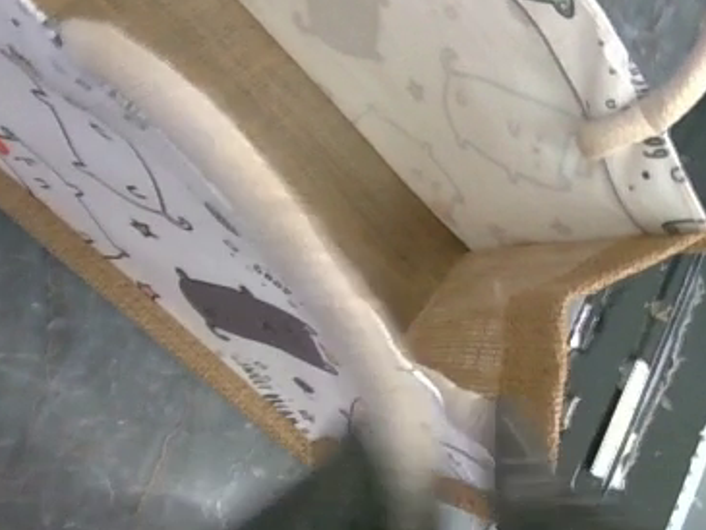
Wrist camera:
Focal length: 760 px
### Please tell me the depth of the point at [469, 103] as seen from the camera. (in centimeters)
Its depth is about 27.8 cm.

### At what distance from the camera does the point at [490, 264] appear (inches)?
12.7 in or so.

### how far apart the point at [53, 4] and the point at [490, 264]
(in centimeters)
19.5 cm

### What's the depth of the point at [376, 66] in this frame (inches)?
Estimated at 11.9 in.

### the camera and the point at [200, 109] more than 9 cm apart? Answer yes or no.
Yes.

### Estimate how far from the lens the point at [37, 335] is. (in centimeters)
29.9 cm.

